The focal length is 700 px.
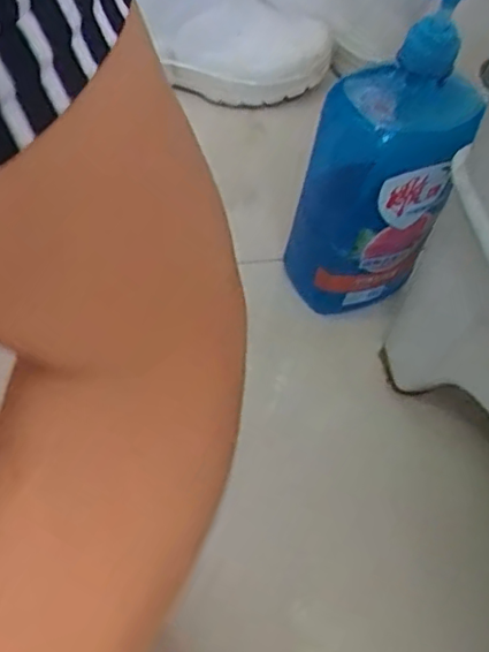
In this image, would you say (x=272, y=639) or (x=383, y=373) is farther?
(x=383, y=373)

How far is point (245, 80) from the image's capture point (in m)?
0.783

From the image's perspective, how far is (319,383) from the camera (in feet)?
2.005

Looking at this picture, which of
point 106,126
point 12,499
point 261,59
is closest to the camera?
point 106,126

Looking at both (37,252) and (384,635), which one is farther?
(384,635)

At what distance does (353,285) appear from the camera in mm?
601

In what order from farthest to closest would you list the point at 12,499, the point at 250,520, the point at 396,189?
the point at 250,520 → the point at 396,189 → the point at 12,499

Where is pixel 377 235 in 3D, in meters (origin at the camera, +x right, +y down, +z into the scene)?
(0.105, -0.071, 0.551)

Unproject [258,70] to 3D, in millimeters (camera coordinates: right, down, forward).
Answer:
(15, -277, 757)

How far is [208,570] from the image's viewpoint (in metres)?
0.566

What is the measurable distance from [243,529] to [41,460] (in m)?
0.415

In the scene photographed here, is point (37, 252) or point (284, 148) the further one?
point (284, 148)

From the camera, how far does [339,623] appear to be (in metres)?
0.544

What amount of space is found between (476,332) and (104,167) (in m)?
0.328

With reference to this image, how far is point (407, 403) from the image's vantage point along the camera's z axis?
1.978 ft

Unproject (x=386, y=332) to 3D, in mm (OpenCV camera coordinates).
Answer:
(126, 6, 629)

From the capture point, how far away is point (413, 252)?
0.610 metres

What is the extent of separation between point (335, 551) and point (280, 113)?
0.451 meters

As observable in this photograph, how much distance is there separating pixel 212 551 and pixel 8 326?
43.7 cm

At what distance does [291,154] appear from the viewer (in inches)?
30.19

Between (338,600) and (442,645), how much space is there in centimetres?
8.0

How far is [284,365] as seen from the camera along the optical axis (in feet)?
2.017

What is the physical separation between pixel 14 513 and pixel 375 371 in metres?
0.460
